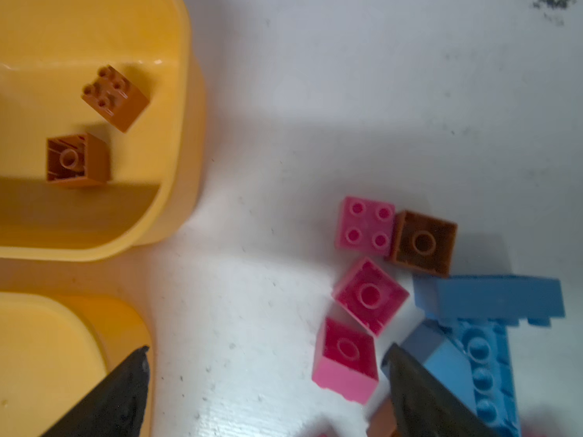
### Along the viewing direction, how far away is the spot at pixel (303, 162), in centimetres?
19.7

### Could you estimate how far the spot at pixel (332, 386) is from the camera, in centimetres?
15.2

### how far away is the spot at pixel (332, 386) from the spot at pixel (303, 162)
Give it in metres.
0.136

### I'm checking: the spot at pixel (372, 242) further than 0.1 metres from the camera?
yes

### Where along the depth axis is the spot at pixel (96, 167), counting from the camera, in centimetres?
17.8

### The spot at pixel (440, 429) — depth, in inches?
2.9

